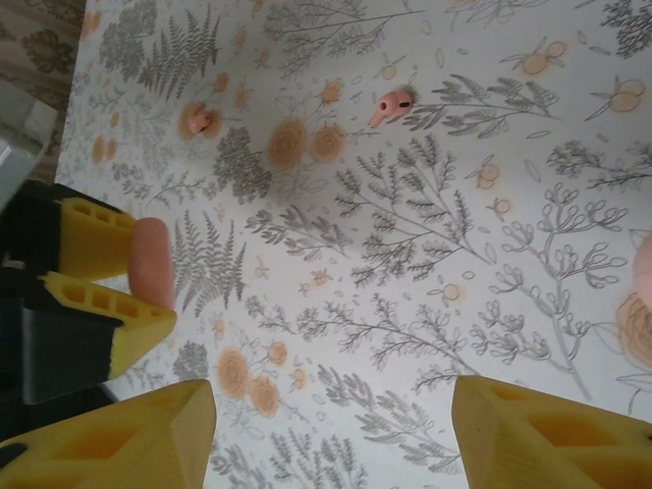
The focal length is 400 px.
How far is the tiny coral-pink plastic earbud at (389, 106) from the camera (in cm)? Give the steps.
Real size ≈ 2.4 cm
Opposite edges: (375, 113), (411, 97)
Size in the image = √((411 - 375)² + (113 - 97)²) = 39 px
Distance = focal length × real size / size in the image = 400 × 2.4 / 39 = 24.6 cm
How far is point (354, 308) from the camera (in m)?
0.27
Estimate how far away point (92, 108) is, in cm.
56.1
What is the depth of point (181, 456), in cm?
7.5
